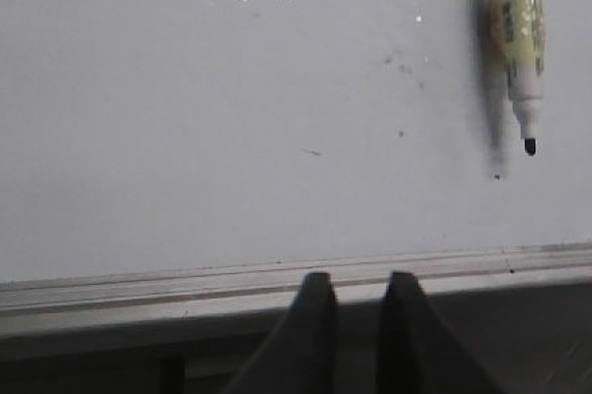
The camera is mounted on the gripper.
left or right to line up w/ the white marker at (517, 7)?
Right.
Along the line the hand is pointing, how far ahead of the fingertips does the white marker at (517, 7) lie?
19.2 centimeters.
